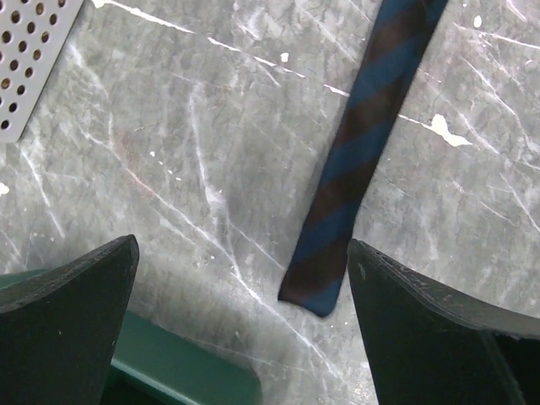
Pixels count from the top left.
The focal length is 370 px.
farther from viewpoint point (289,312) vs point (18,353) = point (289,312)
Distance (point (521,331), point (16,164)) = 0.353 m
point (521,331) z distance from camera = 0.062 m
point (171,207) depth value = 0.288 m
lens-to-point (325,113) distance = 0.279 m
